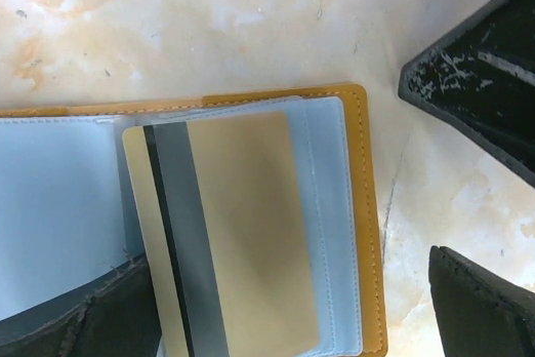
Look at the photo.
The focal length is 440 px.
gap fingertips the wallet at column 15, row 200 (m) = 0.089
